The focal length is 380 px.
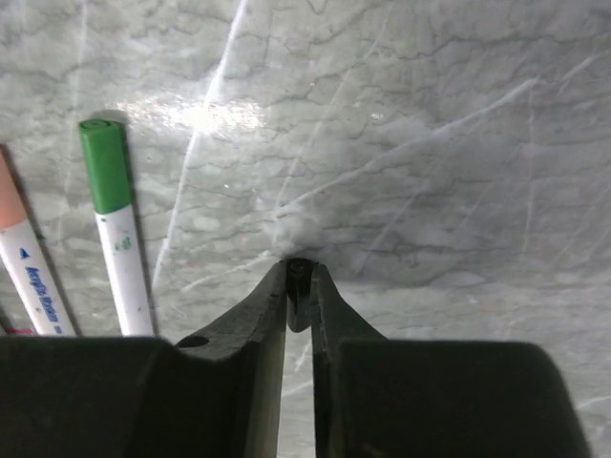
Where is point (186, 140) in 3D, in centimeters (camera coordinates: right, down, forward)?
(-4.2, -2.9, 12.6)

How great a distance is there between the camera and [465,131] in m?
0.117

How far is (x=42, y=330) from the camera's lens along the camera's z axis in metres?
0.169

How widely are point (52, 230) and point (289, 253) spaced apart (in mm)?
97

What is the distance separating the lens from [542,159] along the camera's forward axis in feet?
0.396

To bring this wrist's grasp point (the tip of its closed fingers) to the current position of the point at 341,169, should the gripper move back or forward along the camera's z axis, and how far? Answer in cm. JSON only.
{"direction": "back", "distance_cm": 2.2}

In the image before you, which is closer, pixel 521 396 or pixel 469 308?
pixel 521 396

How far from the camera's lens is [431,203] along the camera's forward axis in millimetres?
132

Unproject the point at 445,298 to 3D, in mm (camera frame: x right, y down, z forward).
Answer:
(55, 30, 156)

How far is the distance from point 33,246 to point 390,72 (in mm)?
152

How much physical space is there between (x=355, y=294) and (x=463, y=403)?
129 mm

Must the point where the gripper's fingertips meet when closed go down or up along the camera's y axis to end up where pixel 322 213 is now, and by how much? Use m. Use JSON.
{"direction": "up", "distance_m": 0.023}

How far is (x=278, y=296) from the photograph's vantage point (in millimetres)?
109

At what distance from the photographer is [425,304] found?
159mm

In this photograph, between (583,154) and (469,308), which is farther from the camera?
(469,308)

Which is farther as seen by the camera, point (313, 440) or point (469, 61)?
point (313, 440)

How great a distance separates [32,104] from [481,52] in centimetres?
14.1

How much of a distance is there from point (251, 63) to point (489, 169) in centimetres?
8.3

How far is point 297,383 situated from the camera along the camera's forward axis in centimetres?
19.5

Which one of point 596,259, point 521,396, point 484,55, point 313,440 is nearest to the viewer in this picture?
point 521,396

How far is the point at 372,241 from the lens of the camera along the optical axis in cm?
14.3

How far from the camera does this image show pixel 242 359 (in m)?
0.063

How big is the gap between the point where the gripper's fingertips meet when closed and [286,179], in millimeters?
39

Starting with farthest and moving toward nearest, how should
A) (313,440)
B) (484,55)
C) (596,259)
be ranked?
1. (313,440)
2. (596,259)
3. (484,55)

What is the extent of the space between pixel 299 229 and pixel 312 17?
0.071 m

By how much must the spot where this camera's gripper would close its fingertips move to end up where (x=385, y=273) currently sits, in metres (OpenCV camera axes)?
(0.035, 0.000, 0.002)

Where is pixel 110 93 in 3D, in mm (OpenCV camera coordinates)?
(-65, -43, 119)
